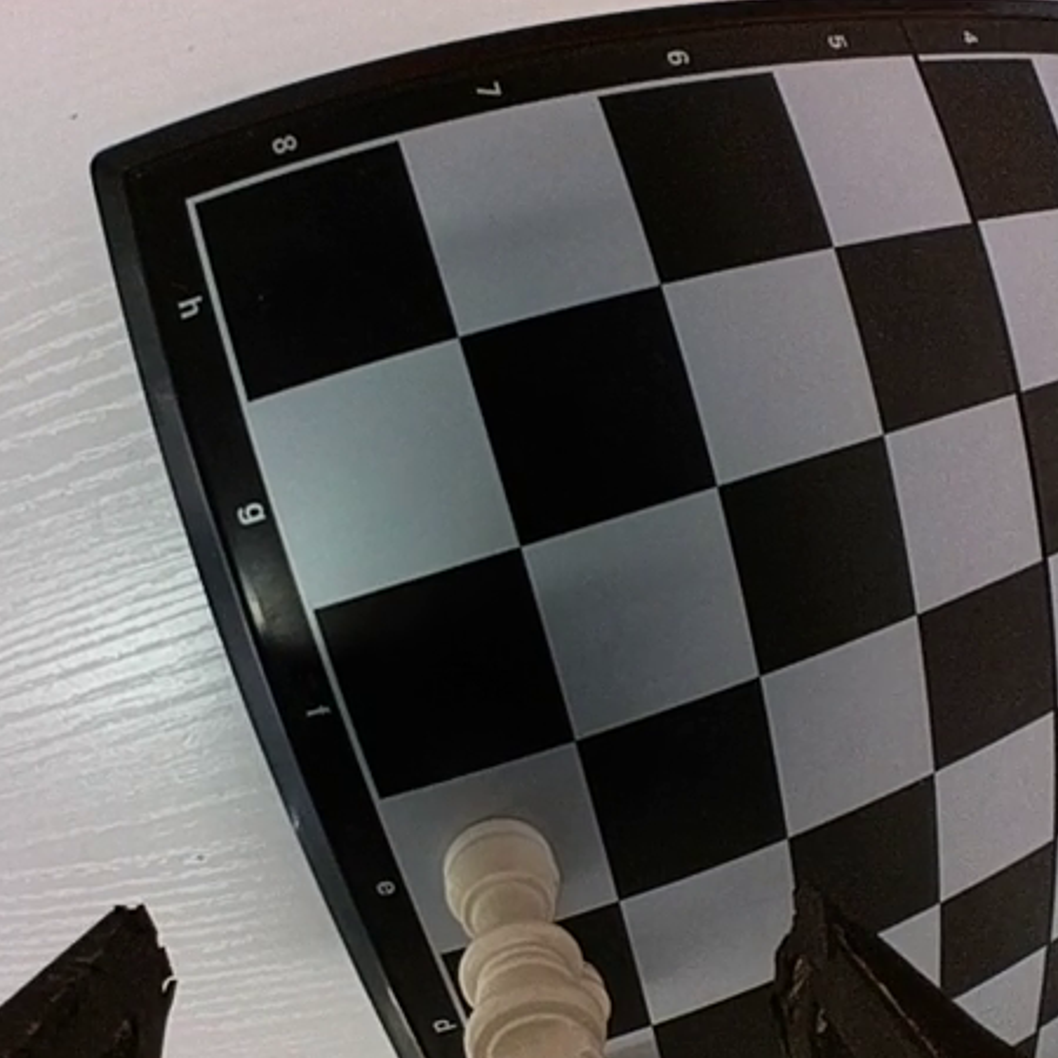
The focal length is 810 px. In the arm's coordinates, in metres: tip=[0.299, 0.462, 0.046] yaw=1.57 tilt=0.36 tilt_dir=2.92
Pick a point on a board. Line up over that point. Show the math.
Board: at (701, 464)
Going straight down, the gripper lands at: (466, 953)
Offset right in the image ≈ 0.039 m
Offset up in the image ≈ 0.061 m
Image right, in the arm's axes = (cos(yaw), sin(yaw)) = (cos(1.57), sin(1.57)) = (0.001, 1.000)
Image up, in the arm's axes = (-sin(yaw), cos(yaw)) = (-1.000, 0.001)
Move = offset right · image right + offset up · image up = 0.039 · (0.001, 1.000) + 0.061 · (-1.000, 0.001) = (-0.061, 0.039) m
New position = tip + move = (0.299, 0.462) + (-0.061, 0.039) = (0.238, 0.501) m
Distance to move = √((-0.061)² + 0.039²) = 0.072 m
Already lined up (within 0.02 m)? 0.072 ≥ 0.02, so no
